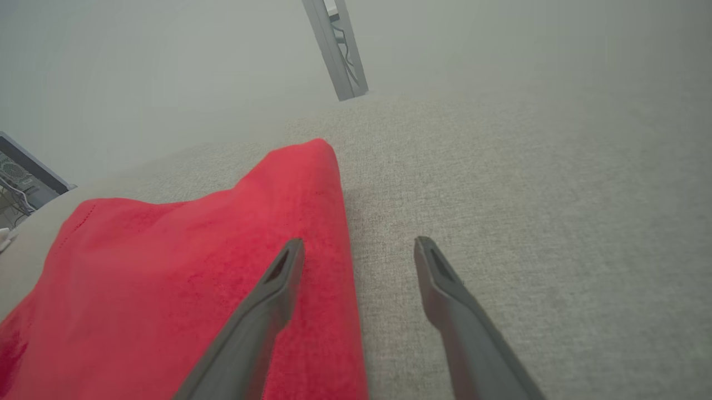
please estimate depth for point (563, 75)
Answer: I'd estimate 21.0 cm.
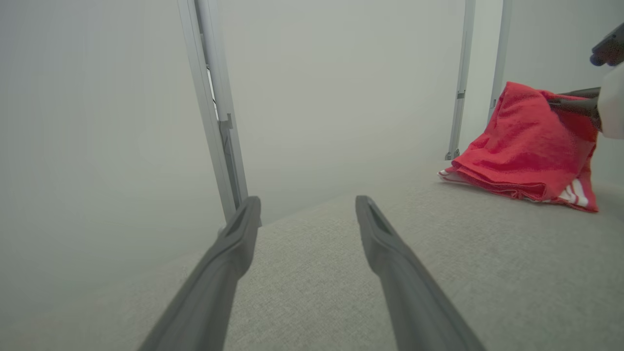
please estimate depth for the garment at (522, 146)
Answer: I'd estimate 34.3 cm.
